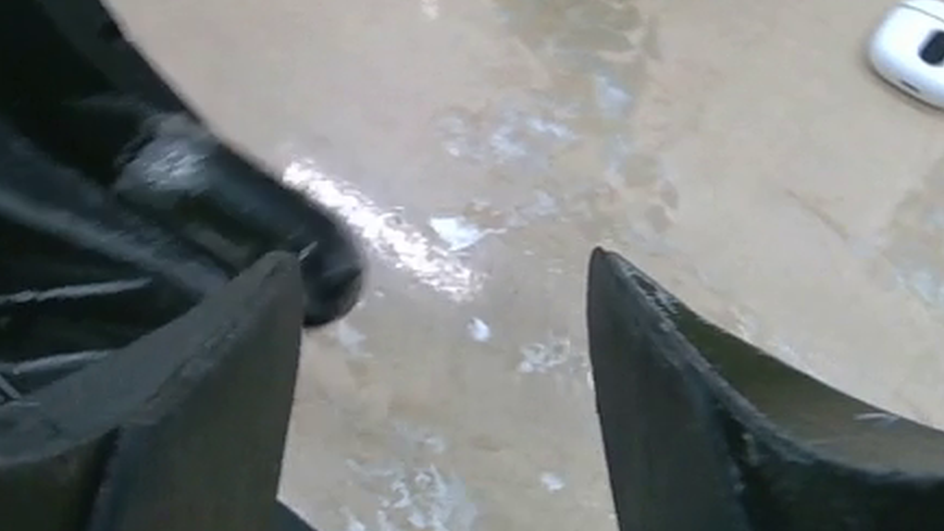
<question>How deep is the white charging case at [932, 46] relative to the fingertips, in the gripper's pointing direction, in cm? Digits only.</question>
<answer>20.4</answer>
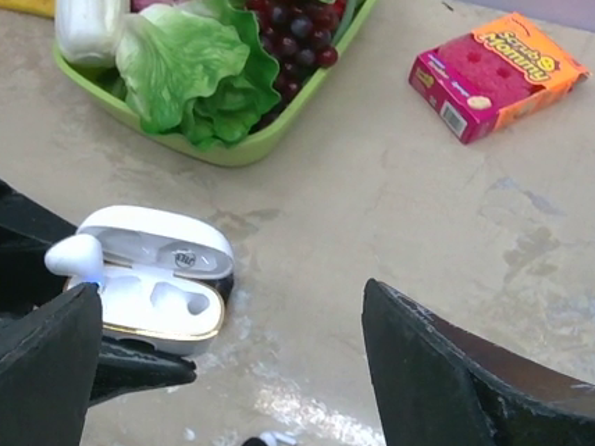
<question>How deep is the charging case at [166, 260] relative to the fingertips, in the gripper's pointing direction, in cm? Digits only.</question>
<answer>2.9</answer>
